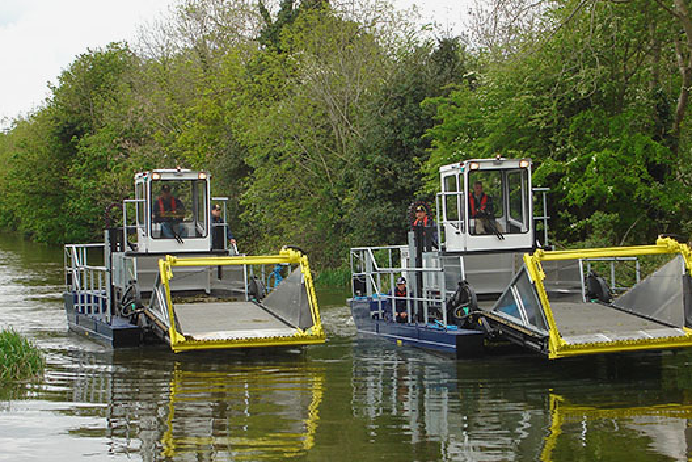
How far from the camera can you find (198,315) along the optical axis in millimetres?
16922

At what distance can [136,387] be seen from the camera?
14474 mm

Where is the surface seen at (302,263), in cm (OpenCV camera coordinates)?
(-74, 54, 1718)

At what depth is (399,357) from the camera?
17267 millimetres

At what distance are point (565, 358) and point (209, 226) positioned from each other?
7801 mm

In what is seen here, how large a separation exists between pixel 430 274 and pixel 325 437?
762 cm

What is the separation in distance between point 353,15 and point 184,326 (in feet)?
83.5

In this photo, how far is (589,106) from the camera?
83.6 feet

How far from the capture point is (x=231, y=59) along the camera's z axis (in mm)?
47993

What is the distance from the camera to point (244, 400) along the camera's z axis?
1311 centimetres

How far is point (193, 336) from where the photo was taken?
1535 cm

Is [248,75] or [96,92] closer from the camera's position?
[248,75]

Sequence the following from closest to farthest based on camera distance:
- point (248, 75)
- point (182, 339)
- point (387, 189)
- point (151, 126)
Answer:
point (182, 339) → point (387, 189) → point (248, 75) → point (151, 126)

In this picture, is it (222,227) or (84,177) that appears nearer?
(222,227)

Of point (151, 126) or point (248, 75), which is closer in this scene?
point (248, 75)

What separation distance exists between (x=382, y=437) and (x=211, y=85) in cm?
4072

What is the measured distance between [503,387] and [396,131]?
21.2m

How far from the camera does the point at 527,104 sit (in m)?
24.2

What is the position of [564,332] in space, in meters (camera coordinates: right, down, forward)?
(3.00, 1.40, 14.03)

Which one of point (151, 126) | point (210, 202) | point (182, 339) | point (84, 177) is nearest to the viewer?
point (182, 339)

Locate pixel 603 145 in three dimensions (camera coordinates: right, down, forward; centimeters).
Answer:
(596, -199, 2364)

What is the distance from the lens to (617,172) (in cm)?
2291

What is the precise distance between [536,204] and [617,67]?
12.7 feet
